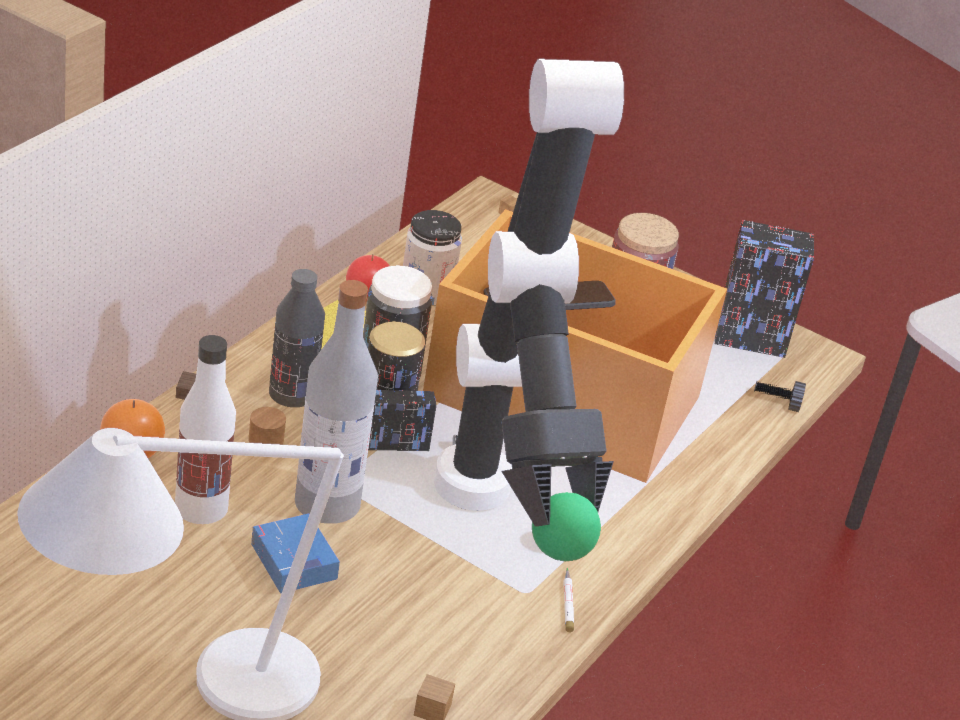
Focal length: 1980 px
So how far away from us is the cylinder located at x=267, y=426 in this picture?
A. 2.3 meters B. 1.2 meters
A
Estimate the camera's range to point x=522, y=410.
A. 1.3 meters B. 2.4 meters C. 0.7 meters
B
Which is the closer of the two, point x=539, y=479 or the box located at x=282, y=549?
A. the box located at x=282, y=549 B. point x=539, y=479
B
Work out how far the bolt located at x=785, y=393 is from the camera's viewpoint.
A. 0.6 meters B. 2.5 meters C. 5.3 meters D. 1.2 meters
B
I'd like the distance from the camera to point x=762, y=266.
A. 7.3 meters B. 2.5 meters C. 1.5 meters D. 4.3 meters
B
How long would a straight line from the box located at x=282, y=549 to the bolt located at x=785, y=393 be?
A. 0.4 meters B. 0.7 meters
B
